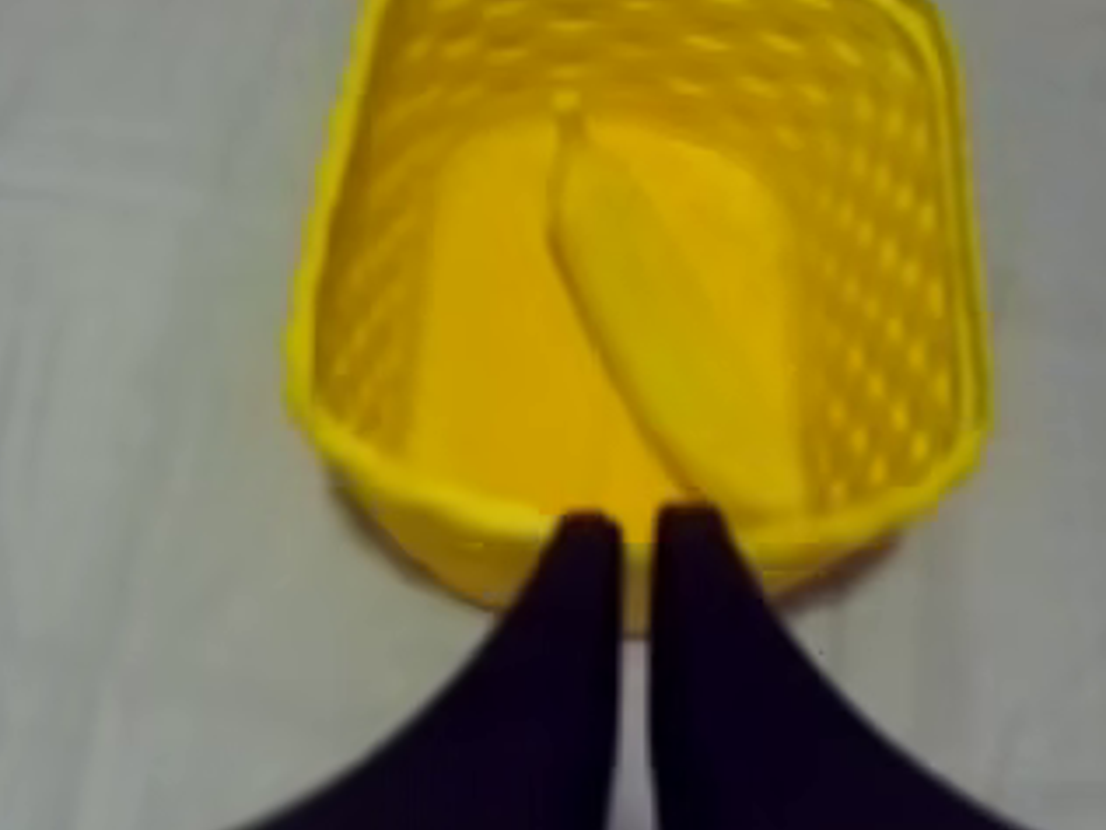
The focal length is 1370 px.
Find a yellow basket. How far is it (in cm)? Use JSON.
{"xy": [876, 173], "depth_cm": 44.0}
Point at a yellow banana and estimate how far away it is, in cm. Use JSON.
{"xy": [666, 330], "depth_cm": 45.7}
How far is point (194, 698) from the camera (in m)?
0.369
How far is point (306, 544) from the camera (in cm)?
39.9
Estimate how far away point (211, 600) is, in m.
0.385
